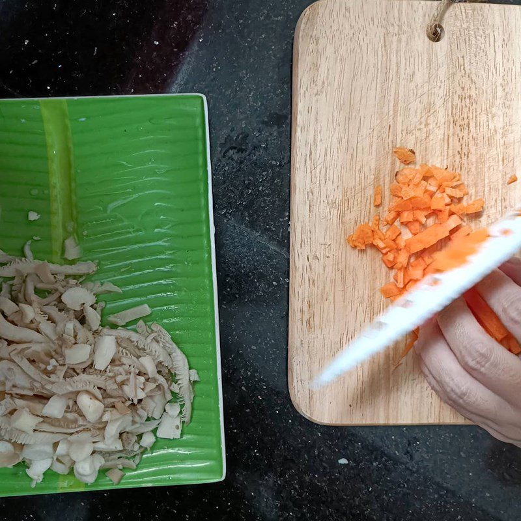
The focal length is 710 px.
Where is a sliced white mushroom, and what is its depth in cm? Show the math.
Position in the image: (129, 314)
Endpoints: (109, 321), (150, 308)
Apparent size = √((150 - 109)² + (321 - 308)²) = 43 px
Actual size ≈ 2.3 cm
Distance = focal length × actual size / apparent size = 710 × 2.3 / 43 = 38.0 cm
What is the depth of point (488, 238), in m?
0.366
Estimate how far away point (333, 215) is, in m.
0.376
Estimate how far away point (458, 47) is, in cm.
37.5
